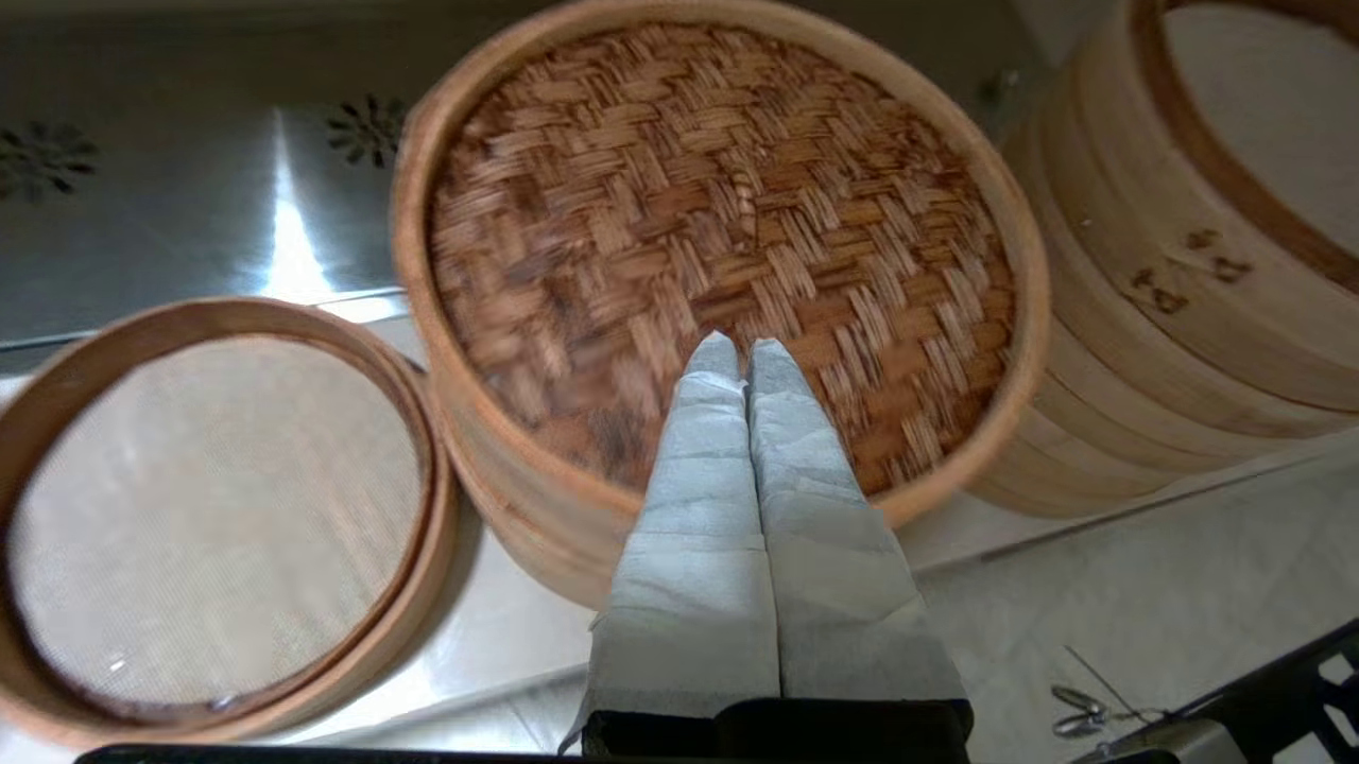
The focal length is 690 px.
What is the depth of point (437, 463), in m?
0.443
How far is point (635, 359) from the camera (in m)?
0.260
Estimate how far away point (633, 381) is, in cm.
25.8
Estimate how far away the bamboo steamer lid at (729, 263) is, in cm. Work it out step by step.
Actual span ≈ 26.4 cm
Edges: (414, 312), (1030, 218)
Apparent span = √((1030 − 414)² + (312 − 218)²) = 623 px
Depth = focal length × actual span ÷ apparent span = 690 × 26.4 ÷ 623 = 29.2 cm
